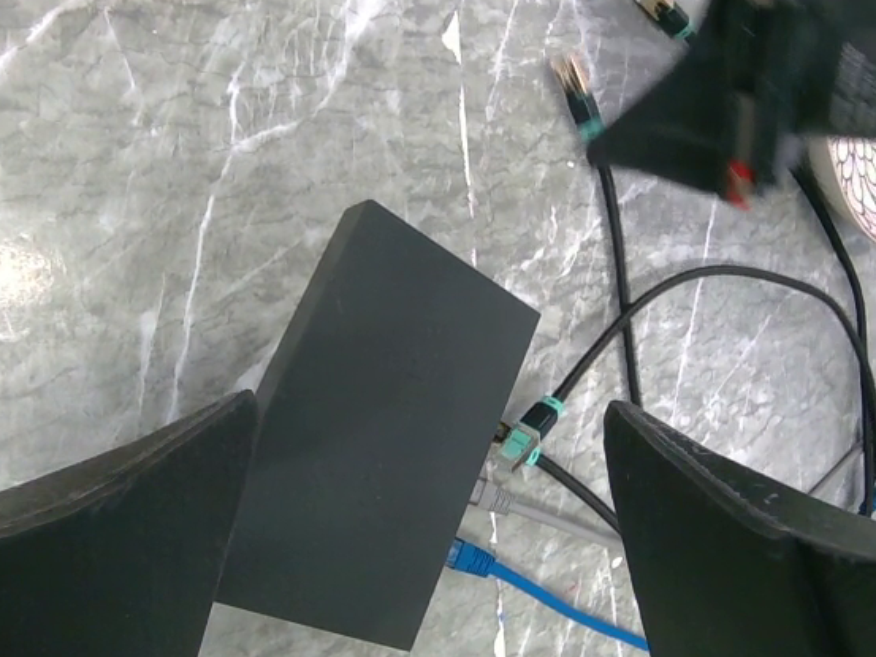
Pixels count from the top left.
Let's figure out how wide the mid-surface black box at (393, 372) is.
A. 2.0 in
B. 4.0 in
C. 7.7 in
B
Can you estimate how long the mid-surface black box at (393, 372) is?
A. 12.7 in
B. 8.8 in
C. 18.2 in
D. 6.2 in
D
